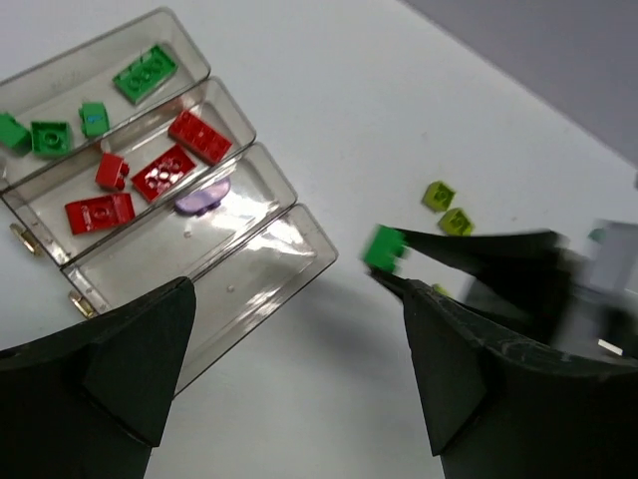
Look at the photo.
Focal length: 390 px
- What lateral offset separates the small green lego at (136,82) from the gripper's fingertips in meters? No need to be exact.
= left: 0.19
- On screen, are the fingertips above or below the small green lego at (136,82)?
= below
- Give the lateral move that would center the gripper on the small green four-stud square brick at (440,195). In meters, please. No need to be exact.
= right: 0.18
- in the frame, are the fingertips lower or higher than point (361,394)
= higher
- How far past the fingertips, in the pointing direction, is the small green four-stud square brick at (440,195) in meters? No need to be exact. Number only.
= 0.32
